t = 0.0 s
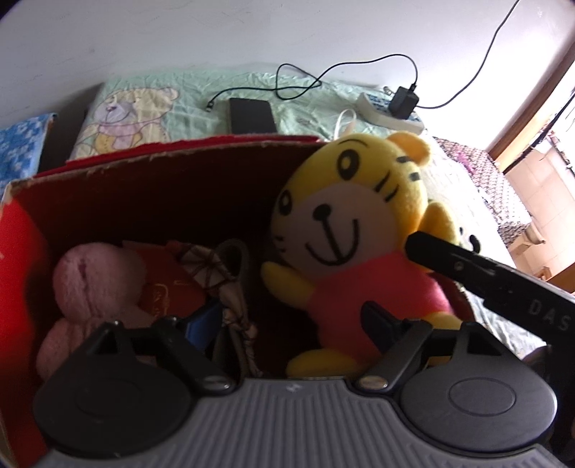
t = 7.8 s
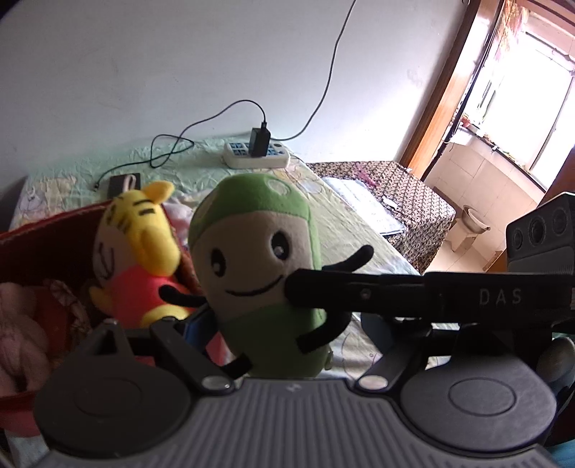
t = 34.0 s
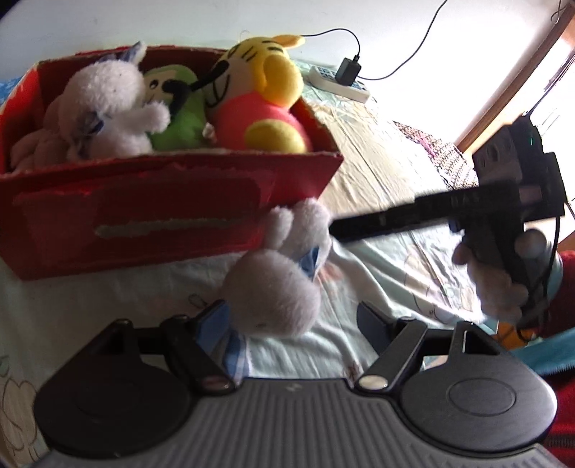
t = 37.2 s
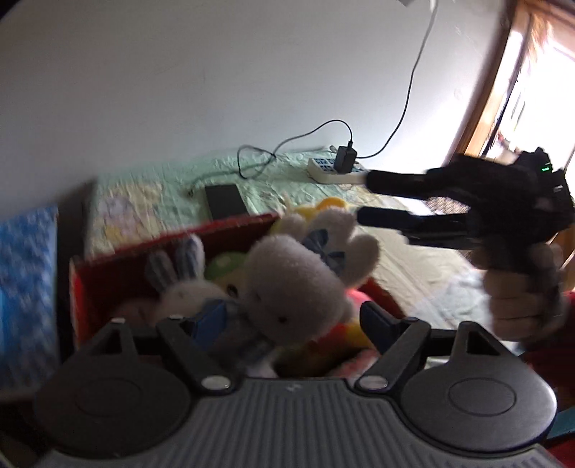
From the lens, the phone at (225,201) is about 52 centimetres away.
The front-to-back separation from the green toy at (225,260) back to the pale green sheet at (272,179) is 38 centimetres.
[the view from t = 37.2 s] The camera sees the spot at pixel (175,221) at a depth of 45 centimetres.
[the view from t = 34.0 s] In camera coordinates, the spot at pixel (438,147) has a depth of 109 centimetres.
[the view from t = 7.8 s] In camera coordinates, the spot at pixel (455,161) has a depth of 227 centimetres.
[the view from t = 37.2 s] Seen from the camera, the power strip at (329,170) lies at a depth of 68 centimetres.
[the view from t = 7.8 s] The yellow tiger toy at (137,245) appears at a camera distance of 20 centimetres.
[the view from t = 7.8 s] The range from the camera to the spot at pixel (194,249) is 13 centimetres.
